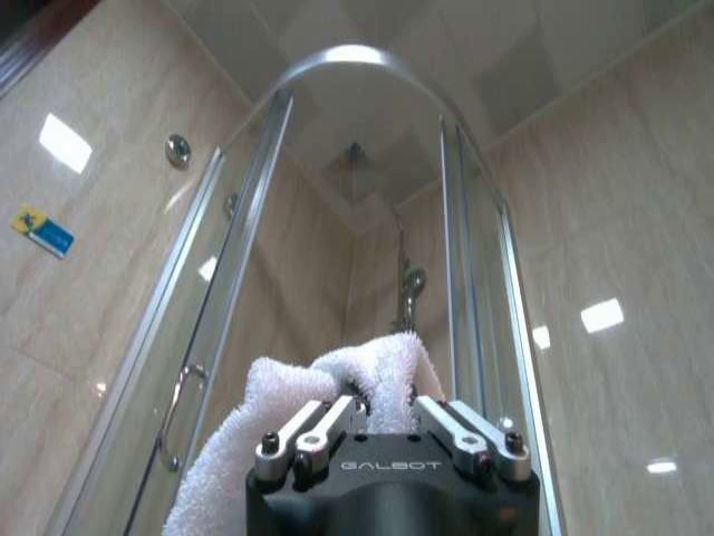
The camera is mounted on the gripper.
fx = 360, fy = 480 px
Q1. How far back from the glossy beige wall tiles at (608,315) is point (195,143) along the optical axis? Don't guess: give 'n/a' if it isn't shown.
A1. Something like 14.7 inches.

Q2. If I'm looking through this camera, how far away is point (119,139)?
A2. Around 46.1 inches.

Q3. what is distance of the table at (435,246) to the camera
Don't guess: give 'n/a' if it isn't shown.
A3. n/a

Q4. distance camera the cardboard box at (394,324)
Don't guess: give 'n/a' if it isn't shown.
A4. n/a

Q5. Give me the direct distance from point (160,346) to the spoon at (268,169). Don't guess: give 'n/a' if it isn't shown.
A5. n/a

